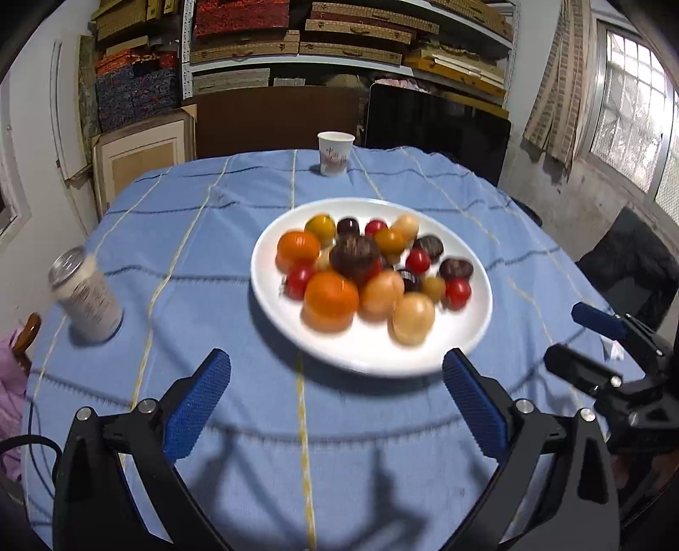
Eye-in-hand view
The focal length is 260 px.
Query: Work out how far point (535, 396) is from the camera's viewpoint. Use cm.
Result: 18.4 centimetres or so.
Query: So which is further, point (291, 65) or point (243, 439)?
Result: Point (291, 65).
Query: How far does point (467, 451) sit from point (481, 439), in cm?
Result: Roughly 14.1 centimetres in a straight line.
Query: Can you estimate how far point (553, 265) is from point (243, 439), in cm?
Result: 50.5 centimetres or so.
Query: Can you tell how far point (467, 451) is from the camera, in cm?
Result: 15.8 centimetres or so.
